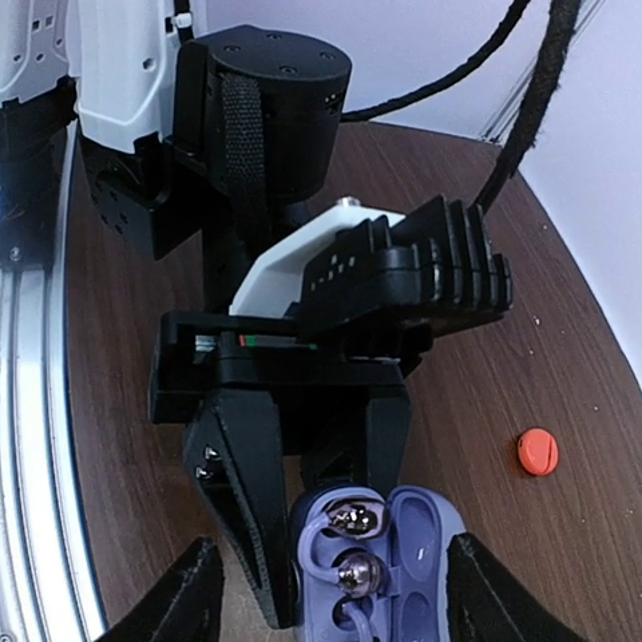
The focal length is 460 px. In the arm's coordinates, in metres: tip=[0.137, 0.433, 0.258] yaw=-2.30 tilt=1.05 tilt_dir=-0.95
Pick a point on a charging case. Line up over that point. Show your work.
Charging case: at (391, 605)
Spot straight below the gripper: (302, 566)
Offset right in the image ≈ 0.026 m
Offset up in the image ≈ -0.013 m
Image right, in the arm's axes = (cos(yaw), sin(yaw)) = (cos(-2.30), sin(-2.30)) = (-0.666, -0.746)
Image up, in the arm's axes = (-sin(yaw), cos(yaw)) = (0.746, -0.666)
Move = offset right × image right + offset up × image up = 0.026 × (-0.666, -0.746) + (-0.013) × (0.746, -0.666) = (-0.027, -0.011) m
New position = tip + move = (0.137, 0.433) + (-0.027, -0.011) = (0.110, 0.422) m
Length of the move = √((-0.027)² + (-0.011)²) = 0.029 m
Lined up before moving (within 0.02 m)? 0.029 ≥ 0.02, so no
